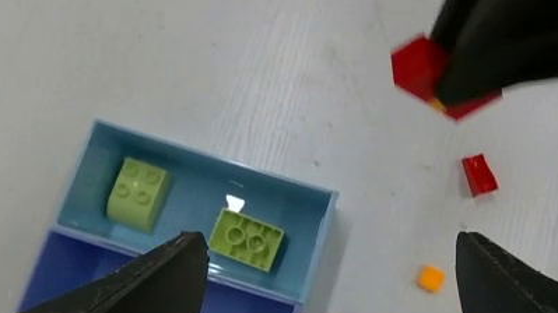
1.8 centimetres: is the yellow-green lego at x=140, y=190 wider than that?
Answer: Yes
what depth is the yellow-green lego at x=140, y=190 at
Answer: About 39.2 centimetres
